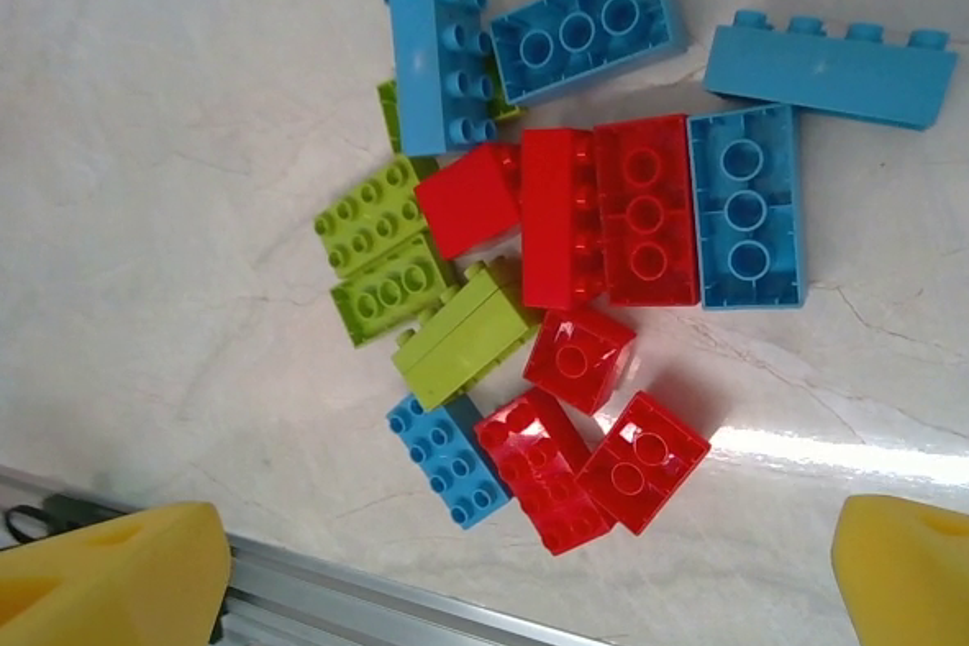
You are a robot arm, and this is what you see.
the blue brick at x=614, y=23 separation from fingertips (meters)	0.178
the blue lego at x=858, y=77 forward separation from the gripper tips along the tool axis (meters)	0.116
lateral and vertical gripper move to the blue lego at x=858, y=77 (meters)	0.092 right; 0.047 up
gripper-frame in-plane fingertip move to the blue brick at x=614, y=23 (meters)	0.030 right; 0.057 up
